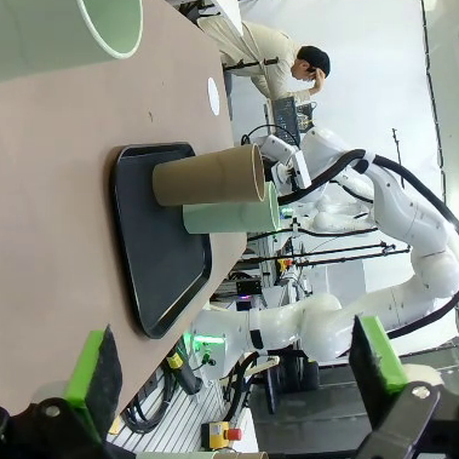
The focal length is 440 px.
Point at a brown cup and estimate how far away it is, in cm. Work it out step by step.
Position in the image: (230, 175)
Opposite edges: (207, 154), (209, 202)
Span in the image = √((209 - 207)² + (202 - 154)²) = 48 px
Physical span ≈ 6.9 cm
Distance = focal length × physical span / span in the image = 440 × 6.9 / 48 = 63.2 cm
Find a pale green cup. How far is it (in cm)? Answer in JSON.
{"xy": [61, 9], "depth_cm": 19.8}
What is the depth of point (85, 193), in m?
0.47
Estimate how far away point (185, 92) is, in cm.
88.1
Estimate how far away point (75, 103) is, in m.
0.47
